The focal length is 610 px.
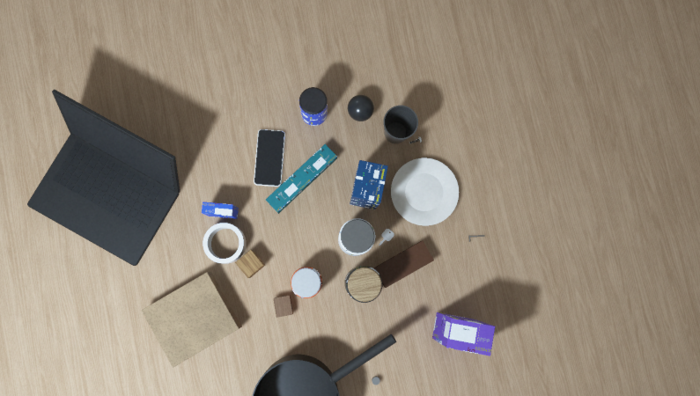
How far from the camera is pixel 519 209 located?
5.084 feet

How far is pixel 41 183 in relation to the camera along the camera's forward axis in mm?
1504

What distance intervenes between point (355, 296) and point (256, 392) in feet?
1.079

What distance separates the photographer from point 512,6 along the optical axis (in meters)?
1.611

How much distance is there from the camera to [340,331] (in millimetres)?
1499

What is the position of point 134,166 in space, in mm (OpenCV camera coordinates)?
(-529, -77, 1499)

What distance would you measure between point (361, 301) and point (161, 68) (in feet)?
2.562

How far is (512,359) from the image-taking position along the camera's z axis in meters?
1.506

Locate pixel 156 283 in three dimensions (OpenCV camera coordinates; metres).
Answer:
(-0.475, 0.211, 1.497)

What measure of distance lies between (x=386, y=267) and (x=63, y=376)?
2.687 feet

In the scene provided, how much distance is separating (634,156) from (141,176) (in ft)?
4.092

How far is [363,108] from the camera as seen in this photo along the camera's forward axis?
149.9cm

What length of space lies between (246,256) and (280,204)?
0.493 feet

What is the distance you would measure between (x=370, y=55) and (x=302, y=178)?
36.8cm

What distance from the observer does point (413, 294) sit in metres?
1.516

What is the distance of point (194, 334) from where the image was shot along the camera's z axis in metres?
1.430

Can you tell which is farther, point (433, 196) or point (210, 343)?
point (433, 196)

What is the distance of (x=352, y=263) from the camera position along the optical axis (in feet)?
4.985

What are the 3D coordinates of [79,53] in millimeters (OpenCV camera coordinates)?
(-689, -369, 1557)
